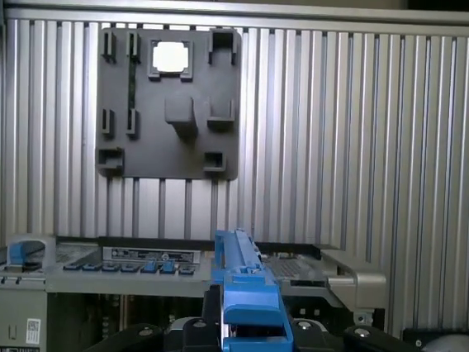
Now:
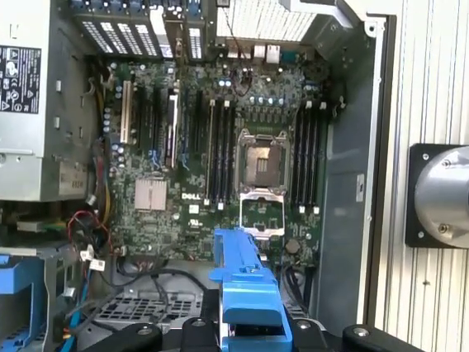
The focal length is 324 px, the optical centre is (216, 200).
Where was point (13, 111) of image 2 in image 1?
out of view
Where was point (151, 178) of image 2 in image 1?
out of view
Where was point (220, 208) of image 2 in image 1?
out of view
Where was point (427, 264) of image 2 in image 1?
out of view
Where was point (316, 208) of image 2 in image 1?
out of view
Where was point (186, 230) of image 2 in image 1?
out of view
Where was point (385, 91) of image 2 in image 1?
out of view
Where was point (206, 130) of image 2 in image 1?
hidden
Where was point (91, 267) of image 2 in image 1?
out of view
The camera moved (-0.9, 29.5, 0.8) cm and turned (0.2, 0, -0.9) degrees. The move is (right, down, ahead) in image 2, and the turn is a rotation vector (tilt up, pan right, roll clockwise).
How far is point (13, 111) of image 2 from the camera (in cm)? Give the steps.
Same point in image 1: out of view, so can't triangulate
Estimated depth ≈ 31.5 cm
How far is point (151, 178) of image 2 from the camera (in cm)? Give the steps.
Same point in image 1: out of view, so can't triangulate
Estimated depth ≈ 46.4 cm
